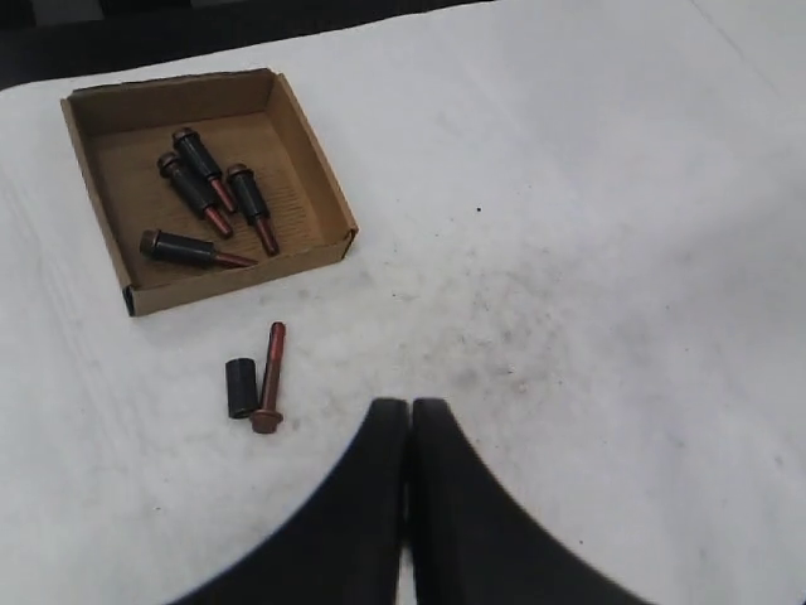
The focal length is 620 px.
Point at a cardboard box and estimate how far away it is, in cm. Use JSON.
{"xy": [247, 116], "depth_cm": 49.5}
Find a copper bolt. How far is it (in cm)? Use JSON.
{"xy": [265, 419], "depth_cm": 37.4}
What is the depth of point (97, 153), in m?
0.442
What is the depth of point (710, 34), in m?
0.756
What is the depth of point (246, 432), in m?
0.382
